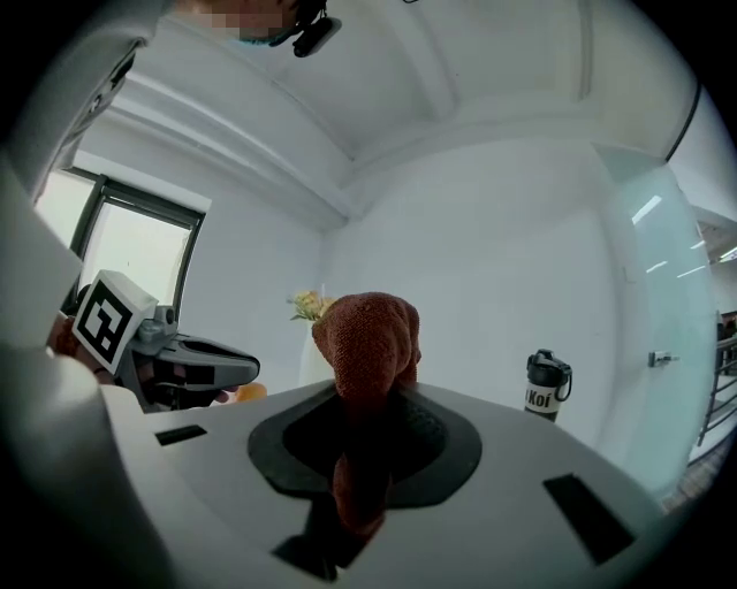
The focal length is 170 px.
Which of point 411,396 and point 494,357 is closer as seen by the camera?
point 411,396

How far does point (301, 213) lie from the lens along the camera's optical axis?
57.12 inches

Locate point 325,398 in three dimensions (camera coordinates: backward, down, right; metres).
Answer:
(-0.078, 0.053, -0.021)

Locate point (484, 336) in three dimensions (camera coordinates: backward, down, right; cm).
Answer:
(-77.0, 22.2, 59.6)

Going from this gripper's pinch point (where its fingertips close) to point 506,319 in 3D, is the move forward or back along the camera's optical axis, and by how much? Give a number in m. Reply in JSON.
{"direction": "forward", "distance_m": 0.617}

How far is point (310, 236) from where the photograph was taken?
1582mm

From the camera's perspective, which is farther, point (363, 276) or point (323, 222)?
point (323, 222)

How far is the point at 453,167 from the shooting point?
3.365 ft

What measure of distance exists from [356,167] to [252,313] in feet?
6.018

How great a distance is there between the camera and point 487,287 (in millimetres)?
802

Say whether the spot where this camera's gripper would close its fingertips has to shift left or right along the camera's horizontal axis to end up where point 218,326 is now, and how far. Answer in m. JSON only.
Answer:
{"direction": "left", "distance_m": 0.993}

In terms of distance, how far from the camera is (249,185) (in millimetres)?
1055

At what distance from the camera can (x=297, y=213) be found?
4.729ft

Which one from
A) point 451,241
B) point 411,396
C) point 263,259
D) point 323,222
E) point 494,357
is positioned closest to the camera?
point 411,396

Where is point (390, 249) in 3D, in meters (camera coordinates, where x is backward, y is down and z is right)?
(-1.201, -0.311, 0.170)

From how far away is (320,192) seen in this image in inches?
49.30

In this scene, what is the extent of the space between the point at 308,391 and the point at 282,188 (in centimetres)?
150.4

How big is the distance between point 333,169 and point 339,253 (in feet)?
3.642

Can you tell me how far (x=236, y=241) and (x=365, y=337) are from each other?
1.396 metres

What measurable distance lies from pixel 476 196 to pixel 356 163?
4.821ft

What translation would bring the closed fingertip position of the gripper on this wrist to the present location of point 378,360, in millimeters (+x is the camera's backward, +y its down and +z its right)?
(19, -17, 13)

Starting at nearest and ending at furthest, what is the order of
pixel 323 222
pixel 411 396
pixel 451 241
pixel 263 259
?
pixel 411 396
pixel 451 241
pixel 263 259
pixel 323 222

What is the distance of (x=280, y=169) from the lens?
3.307 feet

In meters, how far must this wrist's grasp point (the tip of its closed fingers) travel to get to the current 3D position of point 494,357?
0.926

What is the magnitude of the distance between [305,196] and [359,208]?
1.575 ft

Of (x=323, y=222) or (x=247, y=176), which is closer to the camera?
(x=247, y=176)

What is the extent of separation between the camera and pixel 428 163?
3.784ft
